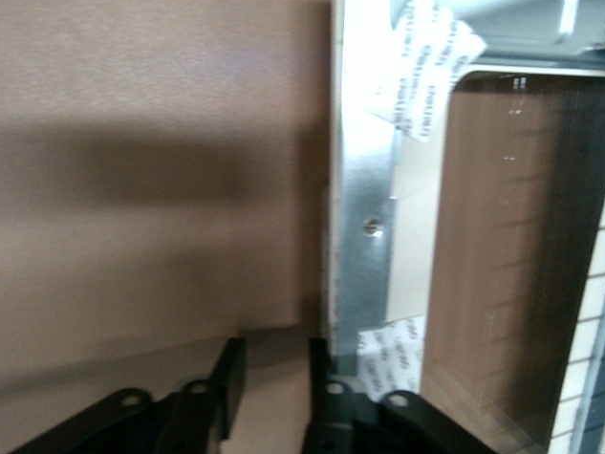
Prompt: What margin of depth does the spot at pixel (459, 115) have over the spot at pixel (63, 425)? Report lengths in inches. A rough figure will do. Reply in plain English.
Response: Something like 3 in.

Prompt: Is the spot at pixel (246, 60) less than 2.2 in out from the lens?
Response: No.

Prompt: Which one is deeper in the image, the spot at pixel (481, 358) or the spot at pixel (22, 84)? Reply in plain English.
Response: Farther: the spot at pixel (481, 358)

Prompt: If I drew a straight line from the spot at pixel (63, 425) to the spot at pixel (459, 115), how long would it be? Report lengths in inches. A rough figure will do. Reply in plain English.
Response: roughly 7 in

Prompt: Which one is more in the foreground, the spot at pixel (201, 157) or the spot at pixel (325, 291)? Reply in plain English.
Response: Pretty sure it's the spot at pixel (201, 157).

Prompt: Could you work out the distance between the spot at pixel (201, 157) and the spot at pixel (325, 291)? Report lengths in inches. A rough figure will do. Reply in plain English.
Response: Close to 3 in.

